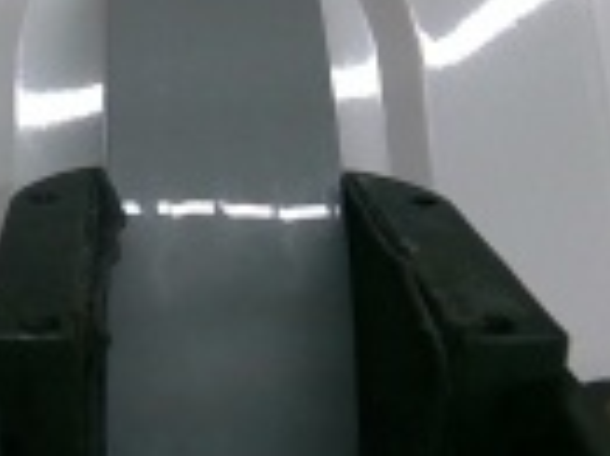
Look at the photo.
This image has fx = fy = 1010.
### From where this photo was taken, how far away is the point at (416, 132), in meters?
0.116 meters

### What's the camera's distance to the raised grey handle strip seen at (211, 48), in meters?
0.098 meters

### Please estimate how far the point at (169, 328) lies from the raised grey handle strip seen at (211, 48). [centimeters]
2.8 centimeters

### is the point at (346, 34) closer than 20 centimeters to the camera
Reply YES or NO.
YES

